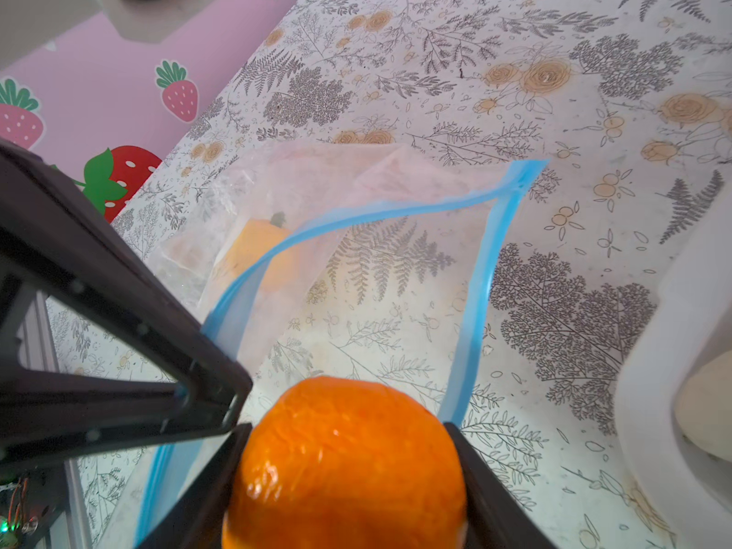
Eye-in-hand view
the surface at <521, 417> range from camera = 20.7 centimetres
closer: the surface at <336, 309> or the orange near <347, 465> = the orange near <347, 465>
the surface at <277, 28> depth value = 54.2 centimetres
the surface at <647, 146>–the orange near <347, 465> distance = 30.5 centimetres
